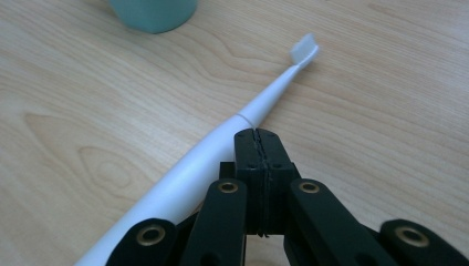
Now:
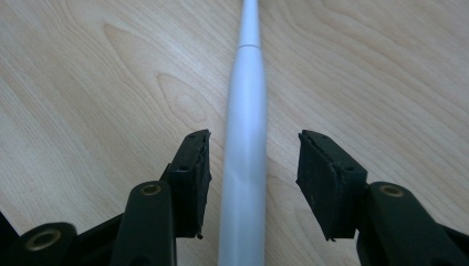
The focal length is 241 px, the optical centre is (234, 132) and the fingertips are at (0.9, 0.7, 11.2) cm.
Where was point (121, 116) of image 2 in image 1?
[37, 201]
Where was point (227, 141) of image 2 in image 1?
[149, 195]
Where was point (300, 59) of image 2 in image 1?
[219, 103]
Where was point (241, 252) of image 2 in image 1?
out of view
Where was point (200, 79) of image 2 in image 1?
[123, 143]
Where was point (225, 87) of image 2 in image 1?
[148, 145]
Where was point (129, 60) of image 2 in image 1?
[50, 141]
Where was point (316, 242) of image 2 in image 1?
out of view
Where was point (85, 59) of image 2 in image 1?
[2, 151]
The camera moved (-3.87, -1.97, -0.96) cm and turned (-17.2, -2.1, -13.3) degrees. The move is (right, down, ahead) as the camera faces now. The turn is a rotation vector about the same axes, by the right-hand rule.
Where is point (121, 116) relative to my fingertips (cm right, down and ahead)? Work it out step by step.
Same point in image 1: (37, 201)
Lens distortion: small
Without the rotation = (37, 201) rotated by (17.2, 2.1, 13.3) degrees = (52, 83)
Disparity in x = 52 - 121 = -69 px
Pixels from centre = 52 - 234 = -182 px
Depth = (focal length × move right - pixels from centre × move ahead) / disparity = (241 × (-3.87) - (-182) × (-0.96)) / (-69) = (-932.67 - 174.72) / (-69) = -1107.39 / (-69) = 16.0 cm
Right of the camera = (x - centre x) × depth / focal length = (121 - 234) × 16.0 / 241 = -7.5 cm
Down from the camera = (y - centre y) × depth / focal length = (116 - 132) × 16.0 / 241 = -1.1 cm
From the fingertips = (right, down, depth) - fingertips = (-7.5, -1.1, 16.0) - (0.9, 0.7, 11.2) = (-8.4, -1.8, 4.8) cm
Between the fingers? no
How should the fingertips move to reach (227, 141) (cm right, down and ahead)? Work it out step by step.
Same point in image 1: (149, 195)
Lens distortion: small
Without the rotation = (149, 195) rotated by (17.2, 2.1, 13.3) degrees = (157, 102)
Disparity in x = 157 - 227 = -70 px
Pixels from centre = 157 - 234 = -77 px
Depth = (focal length × move right - pixels from centre × move ahead) / disparity = (241 × (-3.87) - (-77) × (-0.96)) / (-70) = (-932.67 - 73.92) / (-70) = -1006.59 / (-70) = 14.4 cm
Right of the camera = (x - centre x) × depth / focal length = (227 - 234) × 14.4 / 241 = -0.4 cm
Down from the camera = (y - centre y) × depth / focal length = (141 - 132) × 14.4 / 241 = 0.5 cm
From the fingertips = (right, down, depth) - fingertips = (-0.4, 0.5, 14.4) - (0.9, 0.7, 11.2) = (-1.3, -0.2, 3.2) cm
Between the fingers? no
